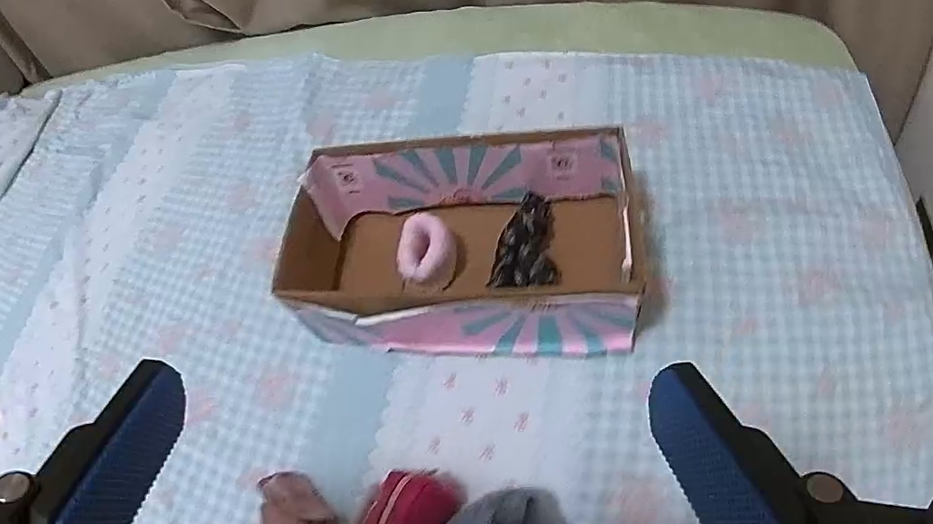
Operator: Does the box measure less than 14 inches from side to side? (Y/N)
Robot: Y.
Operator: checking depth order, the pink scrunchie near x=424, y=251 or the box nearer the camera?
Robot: box
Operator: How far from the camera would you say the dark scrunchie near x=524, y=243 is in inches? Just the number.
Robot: 19.6
